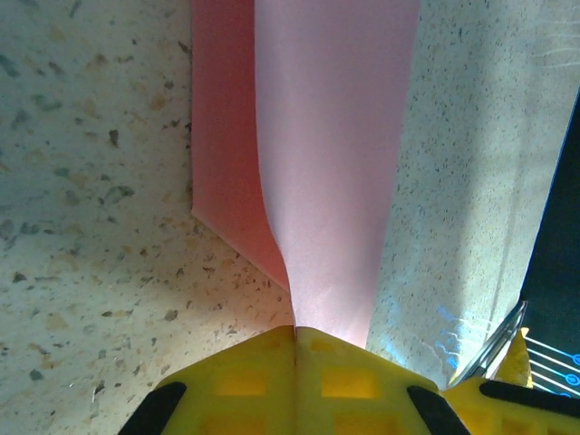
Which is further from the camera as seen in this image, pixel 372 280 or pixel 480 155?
pixel 480 155

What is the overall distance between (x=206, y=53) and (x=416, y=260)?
16.8 cm

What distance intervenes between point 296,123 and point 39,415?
9.7cm

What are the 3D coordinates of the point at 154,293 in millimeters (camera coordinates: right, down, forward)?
(-34, 19, 89)

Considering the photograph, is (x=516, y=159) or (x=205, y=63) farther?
(x=516, y=159)

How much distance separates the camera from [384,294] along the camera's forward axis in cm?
18.7

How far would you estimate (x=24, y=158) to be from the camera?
0.208 feet

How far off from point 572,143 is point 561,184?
0.061 meters

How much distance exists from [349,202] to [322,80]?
0.049 meters

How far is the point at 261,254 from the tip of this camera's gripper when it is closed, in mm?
31

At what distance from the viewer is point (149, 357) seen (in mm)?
93

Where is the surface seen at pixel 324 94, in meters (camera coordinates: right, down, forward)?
(0.011, -0.039, 0.113)

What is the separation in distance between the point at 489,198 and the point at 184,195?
0.269 metres

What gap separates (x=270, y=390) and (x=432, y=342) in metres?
0.245

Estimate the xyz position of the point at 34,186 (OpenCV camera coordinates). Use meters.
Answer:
(-0.048, -0.006, 0.066)

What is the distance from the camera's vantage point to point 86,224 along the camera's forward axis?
2.91 inches

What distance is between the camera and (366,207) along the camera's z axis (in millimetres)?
149

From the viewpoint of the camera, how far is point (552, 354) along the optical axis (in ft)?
1.854

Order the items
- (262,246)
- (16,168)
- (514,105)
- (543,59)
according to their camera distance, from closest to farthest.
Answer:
(16,168)
(262,246)
(514,105)
(543,59)

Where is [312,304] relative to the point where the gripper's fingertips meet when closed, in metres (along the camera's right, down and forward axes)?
(0.008, 0.000, 0.046)

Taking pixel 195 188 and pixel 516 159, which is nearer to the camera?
pixel 195 188

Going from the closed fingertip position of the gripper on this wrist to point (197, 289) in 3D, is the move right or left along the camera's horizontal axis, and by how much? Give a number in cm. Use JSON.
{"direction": "left", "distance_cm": 2.7}

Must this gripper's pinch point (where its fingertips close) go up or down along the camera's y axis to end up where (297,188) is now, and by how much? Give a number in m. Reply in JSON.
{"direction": "up", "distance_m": 0.043}

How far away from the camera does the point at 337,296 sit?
5.92 inches

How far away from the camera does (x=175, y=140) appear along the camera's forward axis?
0.272 feet

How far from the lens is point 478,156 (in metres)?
0.237

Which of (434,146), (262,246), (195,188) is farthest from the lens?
(434,146)
